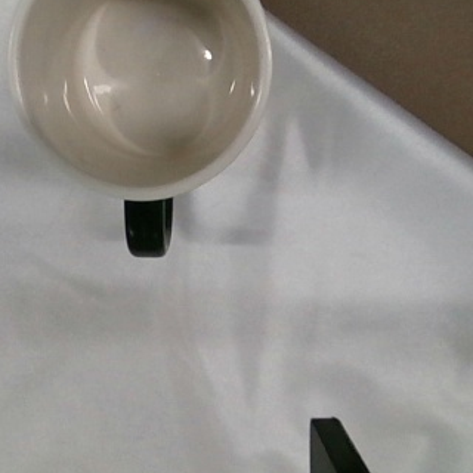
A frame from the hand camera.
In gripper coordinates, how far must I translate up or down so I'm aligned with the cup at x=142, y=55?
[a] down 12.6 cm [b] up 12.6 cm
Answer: b
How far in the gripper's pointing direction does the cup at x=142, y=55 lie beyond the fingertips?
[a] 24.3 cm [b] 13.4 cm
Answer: b
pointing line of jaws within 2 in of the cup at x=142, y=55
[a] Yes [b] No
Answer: b
